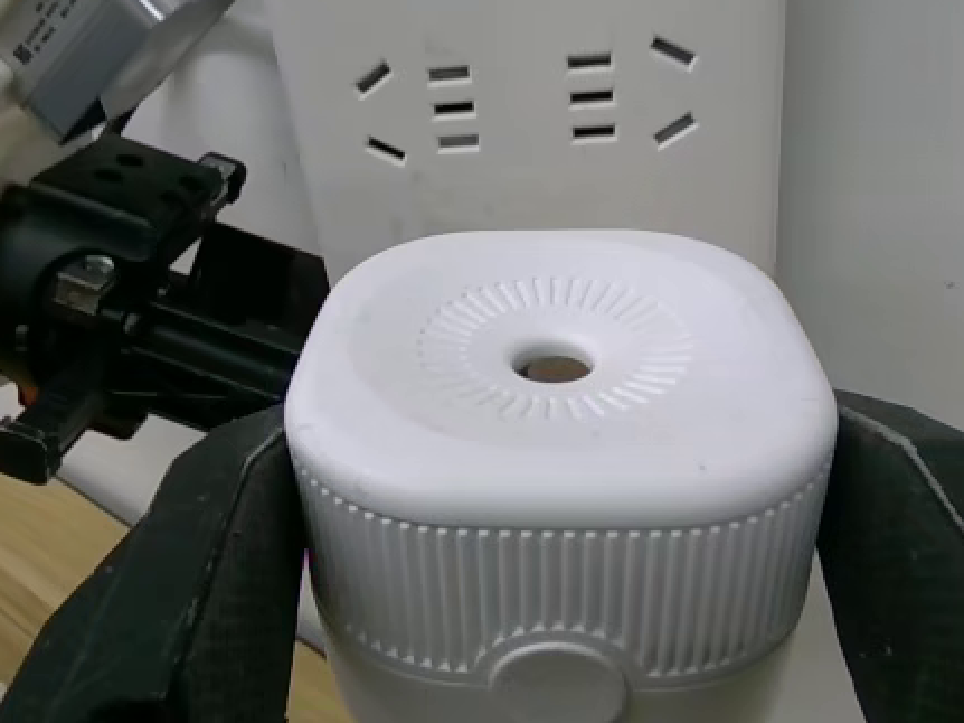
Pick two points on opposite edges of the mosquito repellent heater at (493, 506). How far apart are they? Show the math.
Real size ≈ 5.0 cm
Opposite edges: (303, 506), (821, 506)
Apparent size = 821 - 303 = 518 px
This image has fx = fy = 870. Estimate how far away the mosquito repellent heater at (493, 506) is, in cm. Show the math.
Distance = focal length * real size / apparent size = 870 * 5.0 / 518 = 8.4 cm
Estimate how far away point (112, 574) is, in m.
0.067
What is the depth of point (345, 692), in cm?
9.5
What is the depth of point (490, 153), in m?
0.144
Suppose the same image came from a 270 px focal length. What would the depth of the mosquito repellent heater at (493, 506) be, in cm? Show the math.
Distance = focal length * real size / apparent size = 270 * 5.0 / 518 = 2.6 cm
